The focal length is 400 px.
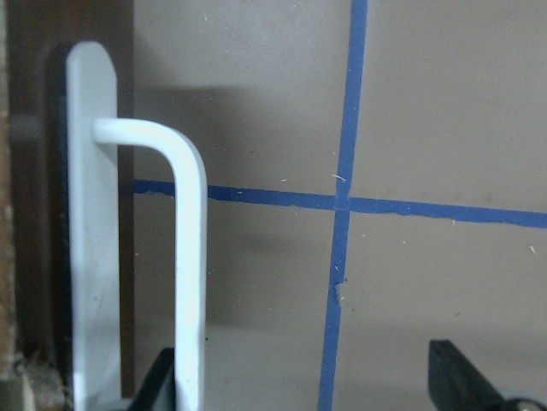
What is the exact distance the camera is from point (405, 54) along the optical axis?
0.809 feet

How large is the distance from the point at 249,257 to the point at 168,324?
7.8 cm

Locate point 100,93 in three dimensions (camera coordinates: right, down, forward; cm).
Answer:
(-5.7, -3.7, 12.9)

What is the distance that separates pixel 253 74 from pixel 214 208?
9.2cm

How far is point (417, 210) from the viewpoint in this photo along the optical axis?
0.257 meters

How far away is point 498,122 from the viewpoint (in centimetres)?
24.6

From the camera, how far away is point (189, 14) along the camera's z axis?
0.256 m

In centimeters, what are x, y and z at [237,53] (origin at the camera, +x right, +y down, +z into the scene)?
(-2.4, -9.9, 25.6)

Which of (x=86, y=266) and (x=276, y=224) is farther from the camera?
(x=276, y=224)

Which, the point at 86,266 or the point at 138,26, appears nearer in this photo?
the point at 86,266

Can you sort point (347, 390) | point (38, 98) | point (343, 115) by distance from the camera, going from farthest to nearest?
1. point (347, 390)
2. point (343, 115)
3. point (38, 98)

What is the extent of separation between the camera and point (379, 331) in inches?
10.59

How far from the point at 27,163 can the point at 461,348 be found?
0.886ft

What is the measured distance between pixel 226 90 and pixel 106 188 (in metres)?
0.146

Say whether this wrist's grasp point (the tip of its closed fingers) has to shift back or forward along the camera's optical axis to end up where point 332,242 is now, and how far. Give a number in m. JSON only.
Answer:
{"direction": "forward", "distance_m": 0.104}

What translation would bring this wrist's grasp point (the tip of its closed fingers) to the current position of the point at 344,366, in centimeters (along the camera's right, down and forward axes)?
(3.6, 5.3, 11.4)

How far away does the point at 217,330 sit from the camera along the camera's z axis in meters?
0.280

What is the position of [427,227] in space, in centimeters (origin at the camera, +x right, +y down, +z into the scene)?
(9.9, 1.3, 25.8)

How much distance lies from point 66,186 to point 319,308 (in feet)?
0.626

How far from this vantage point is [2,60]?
0.335ft

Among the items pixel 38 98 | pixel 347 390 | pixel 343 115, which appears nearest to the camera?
pixel 38 98

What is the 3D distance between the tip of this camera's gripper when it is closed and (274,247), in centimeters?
11.3

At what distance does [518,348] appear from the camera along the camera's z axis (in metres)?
0.261

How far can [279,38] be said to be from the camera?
0.253m

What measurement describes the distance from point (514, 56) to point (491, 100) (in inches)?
1.15

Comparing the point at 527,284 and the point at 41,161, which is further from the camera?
the point at 527,284

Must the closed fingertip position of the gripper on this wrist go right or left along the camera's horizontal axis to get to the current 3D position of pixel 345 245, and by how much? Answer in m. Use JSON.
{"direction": "right", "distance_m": 0.035}
